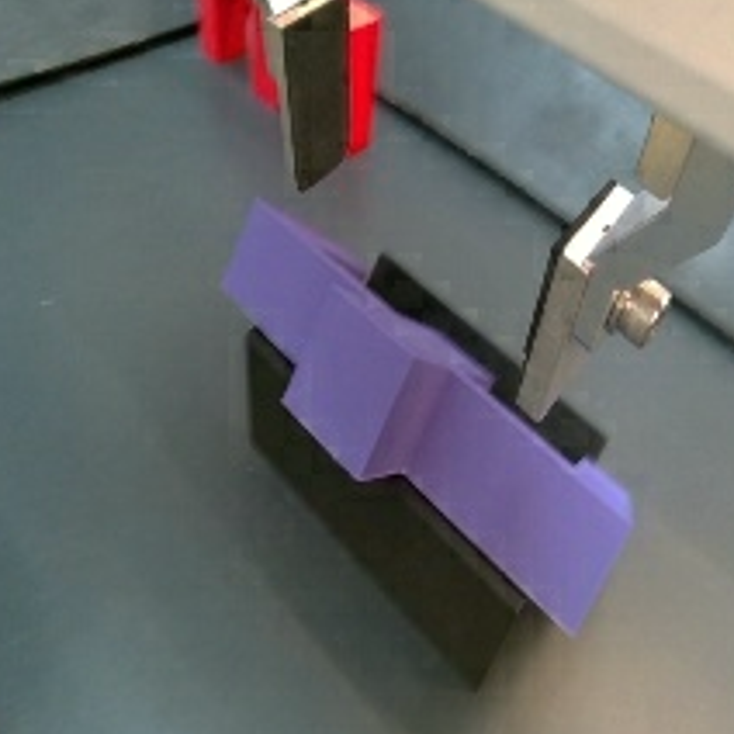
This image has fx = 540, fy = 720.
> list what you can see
purple part, black block or holder, red object, metal gripper fingers, grey surface
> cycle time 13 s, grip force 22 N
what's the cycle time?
13 s
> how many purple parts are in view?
There is one purple part.
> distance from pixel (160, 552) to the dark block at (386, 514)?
8.9cm.
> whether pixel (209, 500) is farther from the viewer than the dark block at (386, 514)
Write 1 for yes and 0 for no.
1
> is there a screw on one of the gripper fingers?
yes, on the right one
